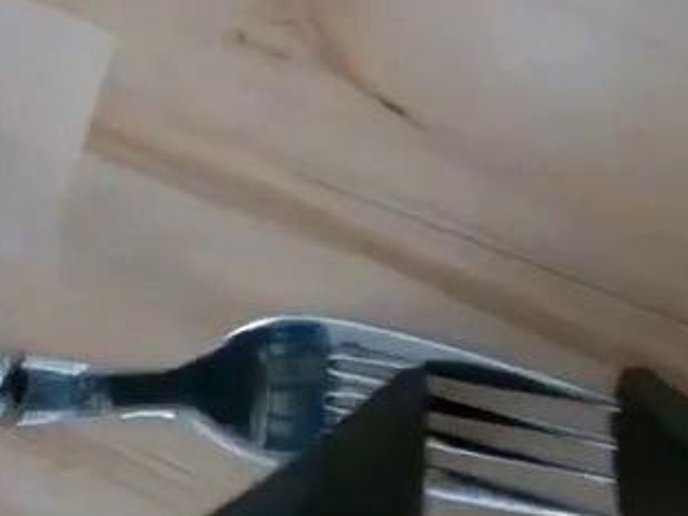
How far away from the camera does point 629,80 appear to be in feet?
0.36

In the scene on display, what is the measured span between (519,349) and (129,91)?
8.9 cm

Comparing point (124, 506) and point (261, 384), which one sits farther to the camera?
point (124, 506)

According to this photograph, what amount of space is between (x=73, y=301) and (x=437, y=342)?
0.08 meters

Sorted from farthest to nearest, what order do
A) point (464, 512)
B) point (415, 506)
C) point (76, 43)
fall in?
point (76, 43) → point (464, 512) → point (415, 506)

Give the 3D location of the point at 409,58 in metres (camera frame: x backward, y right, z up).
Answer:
(-0.123, 0.012, 0.035)

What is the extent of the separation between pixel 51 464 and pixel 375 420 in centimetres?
10.2

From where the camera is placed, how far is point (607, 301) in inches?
4.43

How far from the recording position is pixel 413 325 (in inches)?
4.92

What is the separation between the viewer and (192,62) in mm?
139

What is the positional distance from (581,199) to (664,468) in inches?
1.99

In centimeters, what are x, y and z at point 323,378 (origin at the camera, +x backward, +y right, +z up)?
(-12.5, -0.3, -2.1)

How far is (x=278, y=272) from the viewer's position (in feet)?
0.44

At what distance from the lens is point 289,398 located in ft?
0.41

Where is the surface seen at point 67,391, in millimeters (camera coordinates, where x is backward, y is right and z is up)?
(-145, -52, -26)

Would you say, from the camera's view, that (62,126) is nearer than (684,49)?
No

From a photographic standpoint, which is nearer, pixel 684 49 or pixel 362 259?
pixel 684 49

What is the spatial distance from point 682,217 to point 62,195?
118 millimetres

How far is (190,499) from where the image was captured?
0.474 feet

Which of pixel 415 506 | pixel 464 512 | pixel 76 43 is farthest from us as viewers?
pixel 76 43

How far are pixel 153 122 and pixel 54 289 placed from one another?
0.134 ft

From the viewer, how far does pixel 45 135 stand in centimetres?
15.2

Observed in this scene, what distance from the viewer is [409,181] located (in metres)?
0.12
